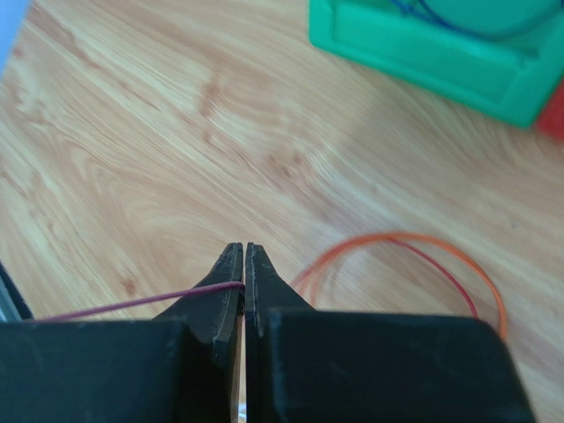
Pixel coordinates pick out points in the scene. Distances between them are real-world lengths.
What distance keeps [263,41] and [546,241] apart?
0.210 m

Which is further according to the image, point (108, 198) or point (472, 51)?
point (108, 198)

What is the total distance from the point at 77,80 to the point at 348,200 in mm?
309

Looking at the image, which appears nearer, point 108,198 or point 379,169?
point 379,169

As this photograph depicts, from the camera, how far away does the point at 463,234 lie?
20.7 cm

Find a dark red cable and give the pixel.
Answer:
[119, 306]

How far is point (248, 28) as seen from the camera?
0.914ft

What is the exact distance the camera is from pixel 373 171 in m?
0.230

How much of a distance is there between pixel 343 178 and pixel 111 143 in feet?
0.723

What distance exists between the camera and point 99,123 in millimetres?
344

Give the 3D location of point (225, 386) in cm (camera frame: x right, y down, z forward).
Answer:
(-0.9, 2.9, 6.1)

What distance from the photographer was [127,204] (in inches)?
12.52

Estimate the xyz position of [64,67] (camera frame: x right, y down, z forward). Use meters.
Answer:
(-0.230, -0.153, 0.377)

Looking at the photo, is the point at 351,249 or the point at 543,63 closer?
the point at 543,63

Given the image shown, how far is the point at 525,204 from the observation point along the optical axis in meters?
0.197

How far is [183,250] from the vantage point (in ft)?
0.941

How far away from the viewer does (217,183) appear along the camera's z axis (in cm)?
27.8

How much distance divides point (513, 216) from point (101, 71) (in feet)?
1.162
